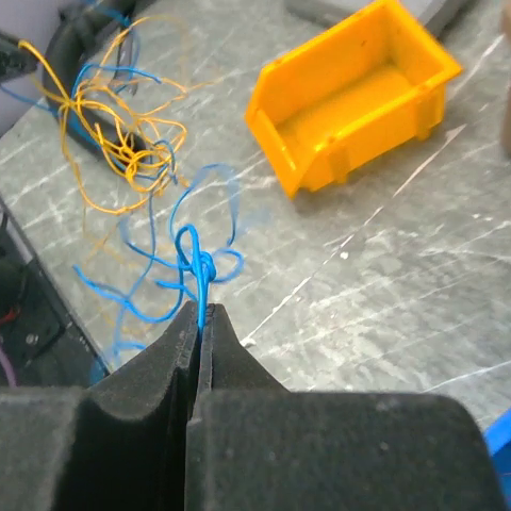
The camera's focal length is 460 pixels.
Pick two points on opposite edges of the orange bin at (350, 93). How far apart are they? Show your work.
Physical size ≈ 13.1 cm
Edge pixels: (318, 36), (385, 152)
Apparent size = √((385 − 318)² + (152 − 36)²) = 134 px
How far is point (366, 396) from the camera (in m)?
0.033
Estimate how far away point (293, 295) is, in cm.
45.2
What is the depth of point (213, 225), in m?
0.513
